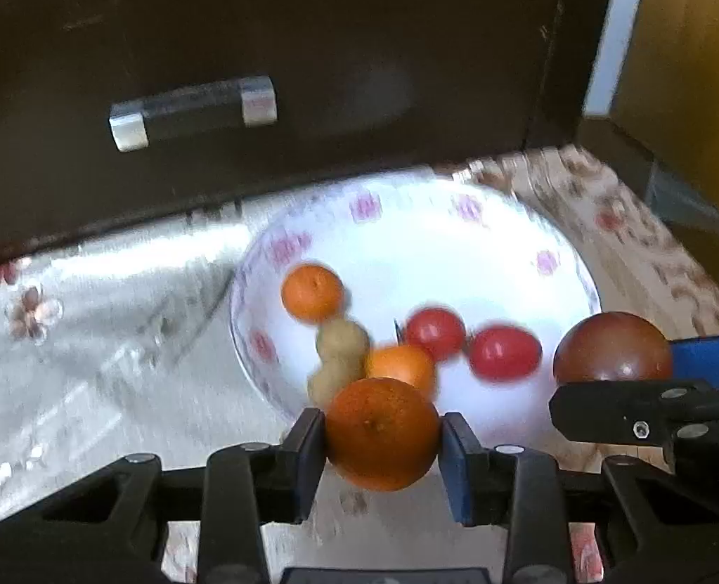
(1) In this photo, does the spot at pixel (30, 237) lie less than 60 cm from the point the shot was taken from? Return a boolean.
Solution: true
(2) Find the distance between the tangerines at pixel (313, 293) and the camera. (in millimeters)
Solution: 255 mm
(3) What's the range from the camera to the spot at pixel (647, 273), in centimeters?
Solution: 30.5 cm
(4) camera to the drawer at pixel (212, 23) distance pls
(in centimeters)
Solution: 24.2 cm
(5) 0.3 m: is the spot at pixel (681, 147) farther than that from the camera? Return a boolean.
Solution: true
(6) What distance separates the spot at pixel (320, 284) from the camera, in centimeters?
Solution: 25.6 cm
